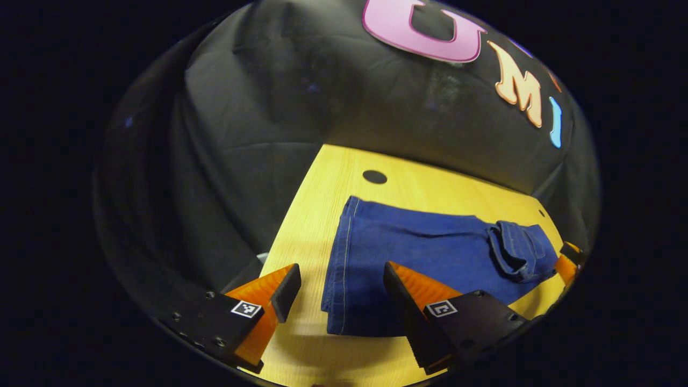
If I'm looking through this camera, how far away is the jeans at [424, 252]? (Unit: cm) 22.0 cm
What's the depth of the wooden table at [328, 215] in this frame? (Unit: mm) 273 mm
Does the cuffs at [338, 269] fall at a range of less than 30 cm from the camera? Yes
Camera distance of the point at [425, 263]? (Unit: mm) 204 mm
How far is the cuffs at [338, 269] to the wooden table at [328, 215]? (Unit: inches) 4.2 in
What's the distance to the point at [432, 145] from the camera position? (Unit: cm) 40.0 cm
